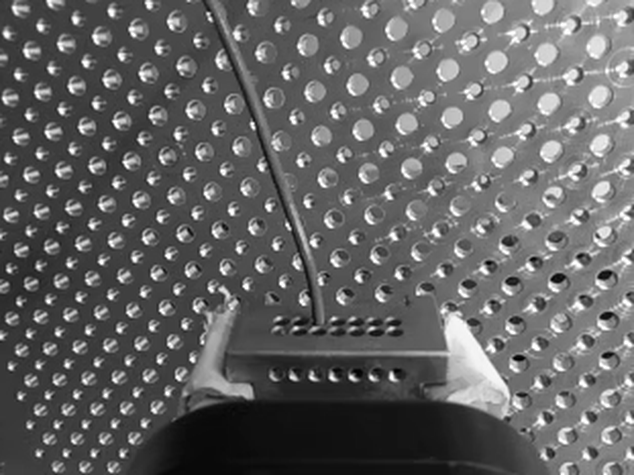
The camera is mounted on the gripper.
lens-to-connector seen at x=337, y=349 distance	4 in
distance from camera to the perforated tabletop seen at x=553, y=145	10 in
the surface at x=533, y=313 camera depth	11 in
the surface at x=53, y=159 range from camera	13 in
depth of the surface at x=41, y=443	15 in
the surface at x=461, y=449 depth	3 in
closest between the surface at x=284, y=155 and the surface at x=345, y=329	the surface at x=345, y=329
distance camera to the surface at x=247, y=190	12 in
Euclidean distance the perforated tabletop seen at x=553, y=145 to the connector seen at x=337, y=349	8 in
